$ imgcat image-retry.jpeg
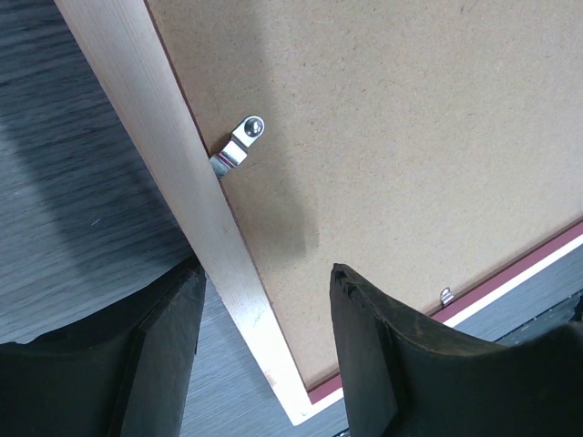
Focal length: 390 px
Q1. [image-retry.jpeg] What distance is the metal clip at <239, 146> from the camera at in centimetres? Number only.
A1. 12.4

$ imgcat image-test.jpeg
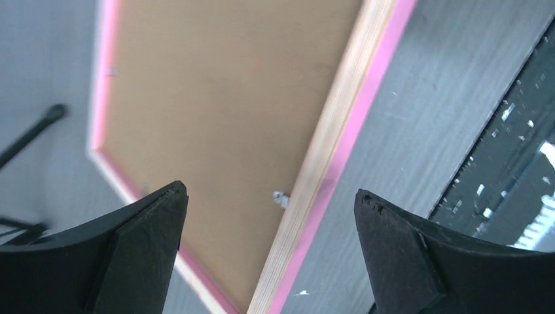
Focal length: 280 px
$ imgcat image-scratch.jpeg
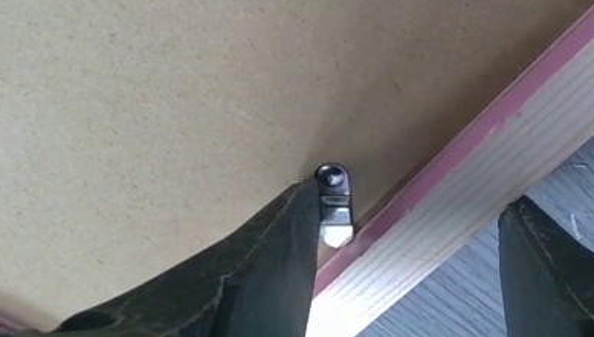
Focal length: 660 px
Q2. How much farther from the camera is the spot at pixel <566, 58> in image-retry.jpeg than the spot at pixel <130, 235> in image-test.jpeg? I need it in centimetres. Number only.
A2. 8.8

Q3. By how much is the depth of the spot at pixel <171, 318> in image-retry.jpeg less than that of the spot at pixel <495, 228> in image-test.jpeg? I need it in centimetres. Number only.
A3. 24.9

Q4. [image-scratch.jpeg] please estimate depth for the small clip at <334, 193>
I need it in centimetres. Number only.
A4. 15.5

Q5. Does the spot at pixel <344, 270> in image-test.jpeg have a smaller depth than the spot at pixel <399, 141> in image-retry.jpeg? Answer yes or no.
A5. no

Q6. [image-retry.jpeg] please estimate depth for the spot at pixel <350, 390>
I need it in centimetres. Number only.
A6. 10.7

